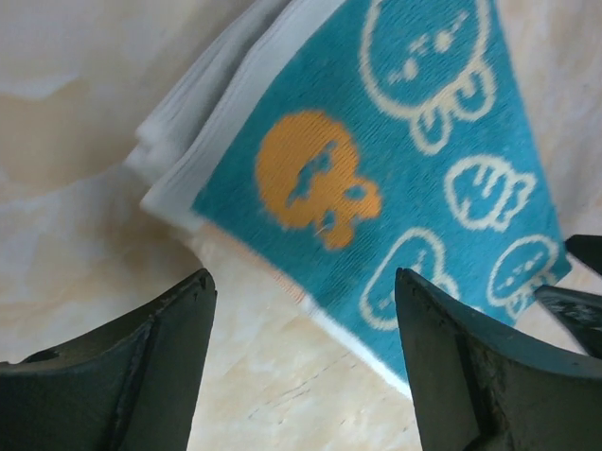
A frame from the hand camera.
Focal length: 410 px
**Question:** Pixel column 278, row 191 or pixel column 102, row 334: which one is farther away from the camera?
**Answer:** Pixel column 278, row 191

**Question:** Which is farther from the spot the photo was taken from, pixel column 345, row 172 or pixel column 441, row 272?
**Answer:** Pixel column 441, row 272

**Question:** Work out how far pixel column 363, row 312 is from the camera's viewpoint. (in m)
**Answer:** 0.182 m

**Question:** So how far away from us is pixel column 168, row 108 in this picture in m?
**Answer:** 0.122 m

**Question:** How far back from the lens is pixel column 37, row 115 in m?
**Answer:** 0.107 m

